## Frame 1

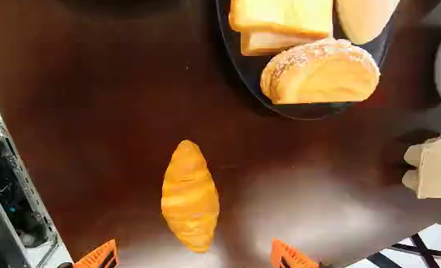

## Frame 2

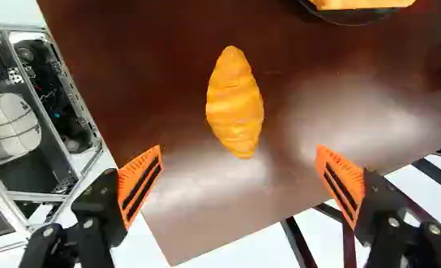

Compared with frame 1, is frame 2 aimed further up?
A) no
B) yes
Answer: A) no
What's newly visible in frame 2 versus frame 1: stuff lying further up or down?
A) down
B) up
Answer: A) down
